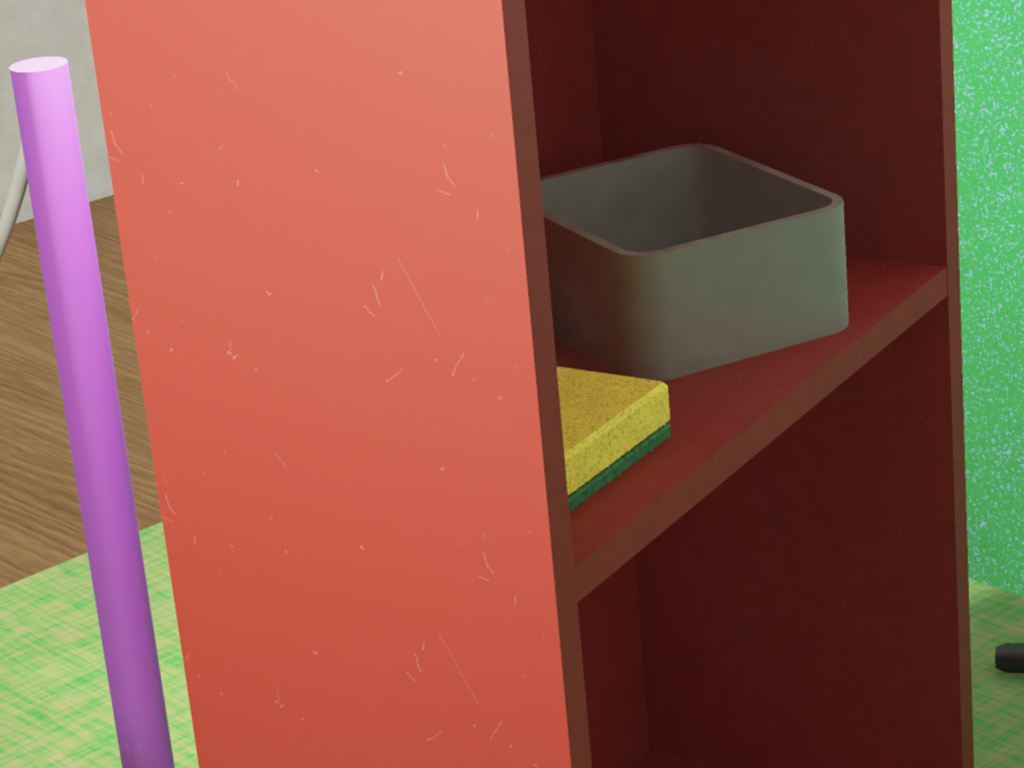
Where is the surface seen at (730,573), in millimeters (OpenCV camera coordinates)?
(114, 99, 1400)

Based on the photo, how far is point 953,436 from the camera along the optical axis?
1.301 m

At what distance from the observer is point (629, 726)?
57.02 inches

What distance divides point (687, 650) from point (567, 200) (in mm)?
291

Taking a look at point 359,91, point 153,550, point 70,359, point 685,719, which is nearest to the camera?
point 359,91

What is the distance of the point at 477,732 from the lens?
1.032m

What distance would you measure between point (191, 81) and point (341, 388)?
0.127 metres

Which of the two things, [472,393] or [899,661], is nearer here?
[472,393]

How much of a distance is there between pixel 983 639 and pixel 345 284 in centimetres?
71.7

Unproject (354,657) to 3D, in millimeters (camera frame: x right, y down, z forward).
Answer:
(-62, 107, 1052)

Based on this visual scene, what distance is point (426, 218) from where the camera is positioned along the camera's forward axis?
95.6 centimetres

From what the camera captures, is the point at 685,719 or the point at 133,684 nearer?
the point at 133,684

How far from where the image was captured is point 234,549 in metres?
1.066

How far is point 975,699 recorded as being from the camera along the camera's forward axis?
1.522 metres

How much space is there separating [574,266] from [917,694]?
326 mm

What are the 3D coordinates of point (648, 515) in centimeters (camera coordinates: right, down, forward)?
(5.3, 5.1, 104.2)

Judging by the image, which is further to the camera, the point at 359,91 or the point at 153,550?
the point at 153,550

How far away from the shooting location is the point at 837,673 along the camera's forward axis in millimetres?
1386

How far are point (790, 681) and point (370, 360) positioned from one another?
0.485 m

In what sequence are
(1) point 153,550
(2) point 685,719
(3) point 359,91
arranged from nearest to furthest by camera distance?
(3) point 359,91 < (2) point 685,719 < (1) point 153,550

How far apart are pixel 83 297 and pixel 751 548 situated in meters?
0.368

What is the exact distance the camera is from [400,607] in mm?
1030

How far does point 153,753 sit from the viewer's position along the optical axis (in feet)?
4.484
